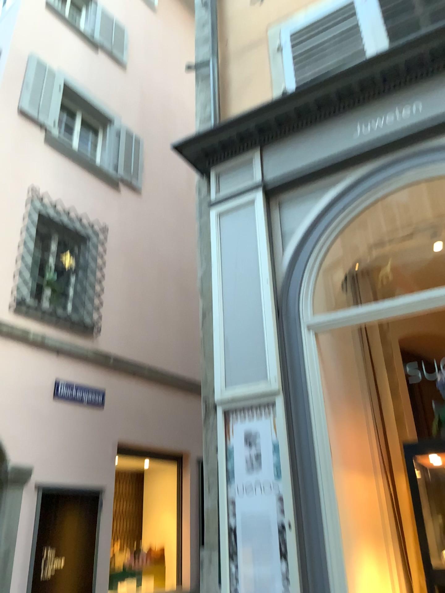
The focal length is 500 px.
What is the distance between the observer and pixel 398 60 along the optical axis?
3725 millimetres

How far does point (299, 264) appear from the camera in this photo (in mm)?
3730

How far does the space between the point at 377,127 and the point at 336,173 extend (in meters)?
0.44

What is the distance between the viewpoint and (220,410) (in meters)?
3.54

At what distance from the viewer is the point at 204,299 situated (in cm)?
411

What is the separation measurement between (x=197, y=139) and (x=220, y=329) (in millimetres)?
1761

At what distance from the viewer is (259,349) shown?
3537mm

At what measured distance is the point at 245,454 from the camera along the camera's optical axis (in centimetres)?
333

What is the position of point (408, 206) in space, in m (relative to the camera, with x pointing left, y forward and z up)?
(-1.39, 3.71, 0.63)

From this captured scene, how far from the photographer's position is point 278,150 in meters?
4.15

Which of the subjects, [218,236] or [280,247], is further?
[218,236]

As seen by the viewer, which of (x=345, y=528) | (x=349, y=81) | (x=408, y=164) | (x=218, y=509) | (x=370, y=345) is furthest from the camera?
(x=370, y=345)

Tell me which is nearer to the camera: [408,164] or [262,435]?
[262,435]

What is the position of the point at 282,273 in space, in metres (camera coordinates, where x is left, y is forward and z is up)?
(-0.46, 3.73, 0.13)

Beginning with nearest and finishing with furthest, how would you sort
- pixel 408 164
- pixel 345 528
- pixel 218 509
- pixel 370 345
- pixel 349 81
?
pixel 345 528 → pixel 218 509 → pixel 408 164 → pixel 349 81 → pixel 370 345

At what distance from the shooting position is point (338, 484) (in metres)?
3.15

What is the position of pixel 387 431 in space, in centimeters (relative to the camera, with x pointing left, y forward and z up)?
(-132, 396, -112)

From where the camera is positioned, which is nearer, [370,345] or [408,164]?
[408,164]

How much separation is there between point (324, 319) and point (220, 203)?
1.44 m

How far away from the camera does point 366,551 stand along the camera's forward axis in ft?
11.4

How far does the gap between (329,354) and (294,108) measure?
1986mm

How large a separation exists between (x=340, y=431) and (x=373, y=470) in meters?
0.60

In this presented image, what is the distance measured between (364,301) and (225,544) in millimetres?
2367
